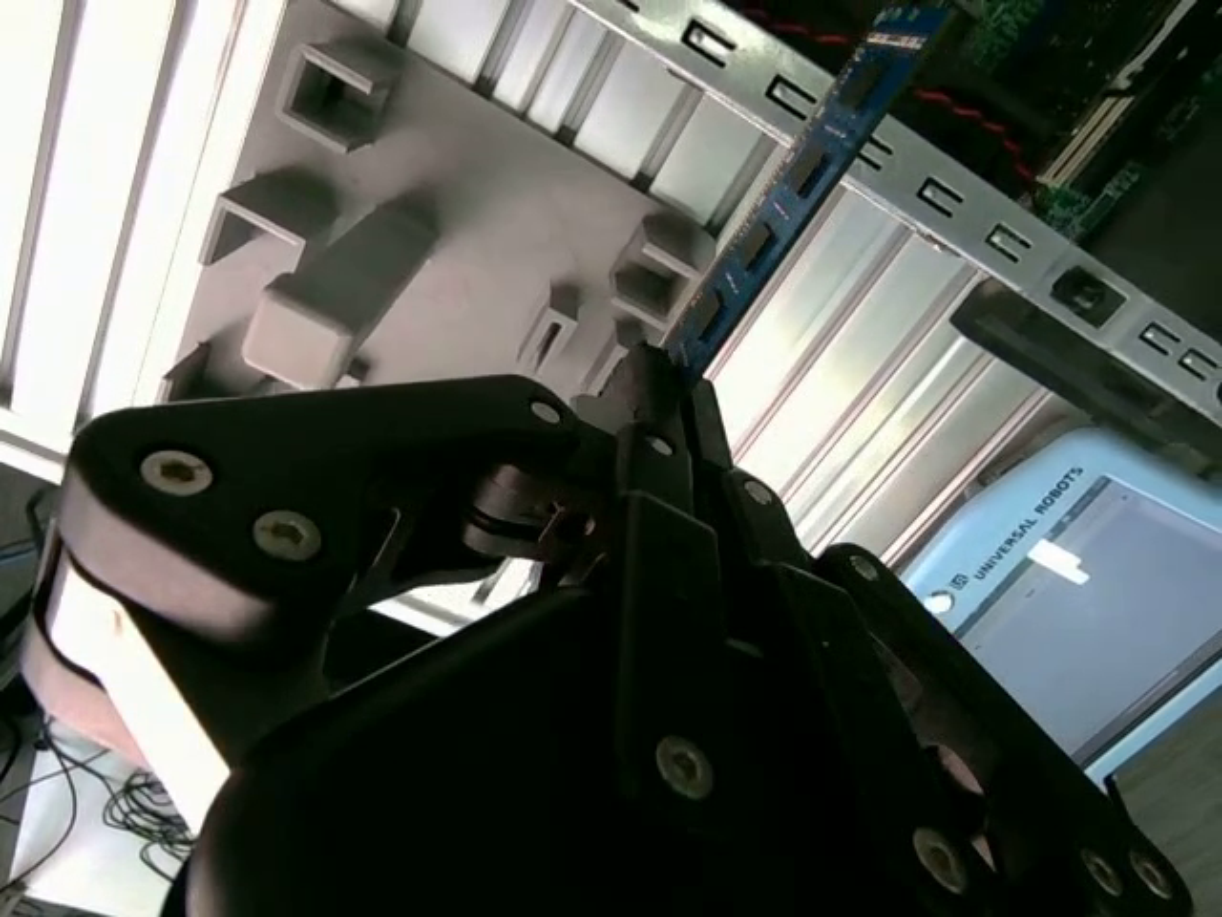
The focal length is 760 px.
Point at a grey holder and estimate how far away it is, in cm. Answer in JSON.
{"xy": [337, 85], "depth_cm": 30.5}
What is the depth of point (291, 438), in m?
0.09
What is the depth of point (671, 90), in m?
0.32
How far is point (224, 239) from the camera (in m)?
0.32
